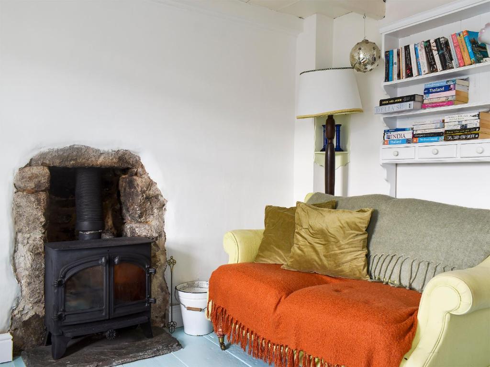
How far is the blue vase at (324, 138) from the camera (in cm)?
371.5
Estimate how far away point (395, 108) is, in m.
3.11
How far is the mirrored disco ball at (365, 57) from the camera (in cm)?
327.3
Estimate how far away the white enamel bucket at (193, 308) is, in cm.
299.0
